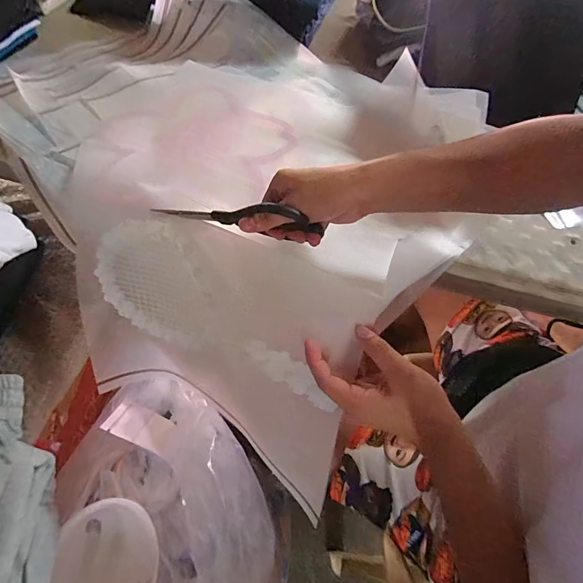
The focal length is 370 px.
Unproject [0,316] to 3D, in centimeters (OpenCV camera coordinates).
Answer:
(-39.4, 3.4, 50.5)

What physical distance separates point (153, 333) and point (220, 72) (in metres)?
0.448

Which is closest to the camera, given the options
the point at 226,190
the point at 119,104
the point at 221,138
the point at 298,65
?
the point at 226,190

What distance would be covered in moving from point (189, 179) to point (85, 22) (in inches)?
21.69

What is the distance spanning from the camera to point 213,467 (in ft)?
1.919

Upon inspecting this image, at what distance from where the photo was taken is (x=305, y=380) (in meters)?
0.355

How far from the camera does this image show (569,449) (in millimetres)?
289

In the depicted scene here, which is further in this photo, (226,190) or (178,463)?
(178,463)

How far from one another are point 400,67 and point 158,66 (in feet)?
1.323

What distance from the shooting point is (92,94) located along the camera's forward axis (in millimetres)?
590

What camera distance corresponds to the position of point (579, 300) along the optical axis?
1.472 ft

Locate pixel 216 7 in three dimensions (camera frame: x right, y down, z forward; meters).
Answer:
(-0.128, -0.485, 0.637)

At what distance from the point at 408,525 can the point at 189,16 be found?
0.868 meters

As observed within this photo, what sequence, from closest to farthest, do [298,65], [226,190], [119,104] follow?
[226,190] → [119,104] → [298,65]

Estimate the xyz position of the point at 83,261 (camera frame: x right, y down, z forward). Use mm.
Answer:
(-275, -40, 495)

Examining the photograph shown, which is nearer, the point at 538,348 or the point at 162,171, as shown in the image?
the point at 162,171

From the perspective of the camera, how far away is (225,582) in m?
0.543

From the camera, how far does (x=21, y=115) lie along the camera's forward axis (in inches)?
21.84

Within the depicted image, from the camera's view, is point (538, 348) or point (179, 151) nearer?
point (179, 151)

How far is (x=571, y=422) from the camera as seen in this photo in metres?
0.302

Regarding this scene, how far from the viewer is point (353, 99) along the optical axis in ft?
1.948

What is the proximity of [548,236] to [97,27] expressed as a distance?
2.892ft

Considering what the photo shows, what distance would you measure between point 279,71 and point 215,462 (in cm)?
66.7
